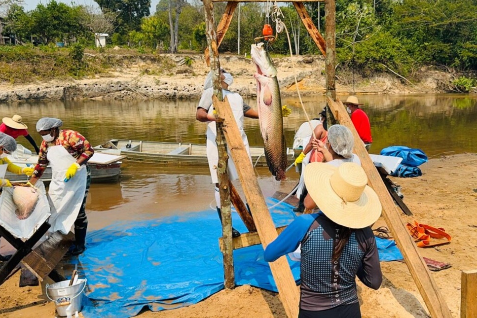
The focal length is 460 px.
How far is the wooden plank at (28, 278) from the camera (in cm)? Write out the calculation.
Edges: (23, 266), (23, 287)
True span ≈ 24.7 cm
Span in pixels = 287 - 266 = 21 px
Distance = focal length × true span / span in pixels = 460 × 24.7 / 21 = 541.0 cm
